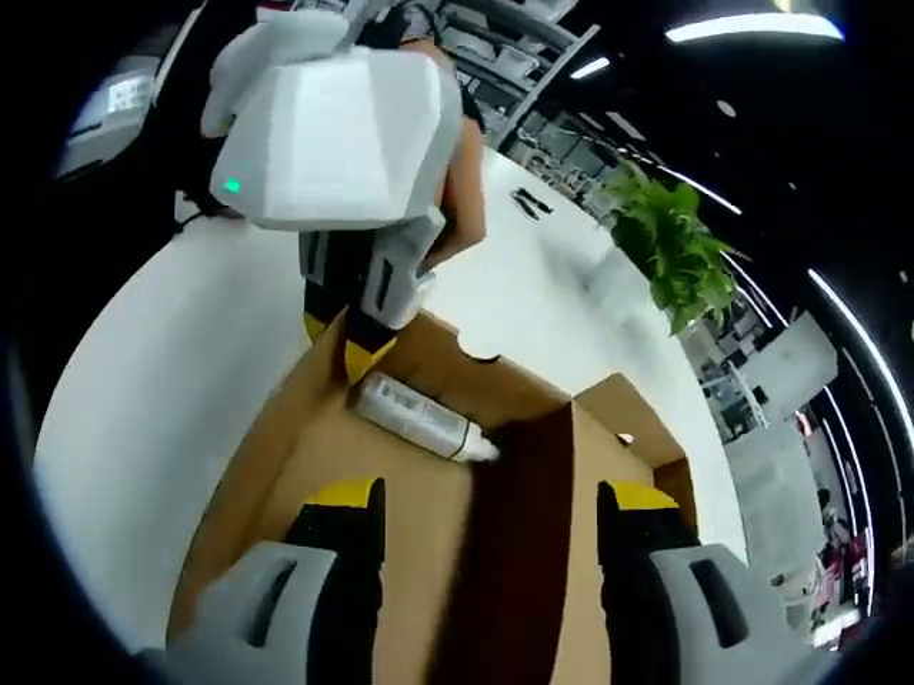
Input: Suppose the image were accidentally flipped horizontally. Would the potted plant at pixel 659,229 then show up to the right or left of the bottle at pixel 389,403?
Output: left
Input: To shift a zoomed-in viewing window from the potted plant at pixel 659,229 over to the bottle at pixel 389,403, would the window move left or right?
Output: left
